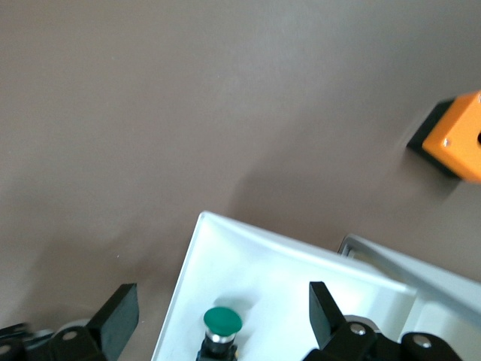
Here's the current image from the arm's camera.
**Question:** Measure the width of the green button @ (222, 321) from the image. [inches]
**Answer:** Approximately 1.3in.

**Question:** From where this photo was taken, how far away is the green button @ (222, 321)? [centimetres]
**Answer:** Estimated at 28.4cm.

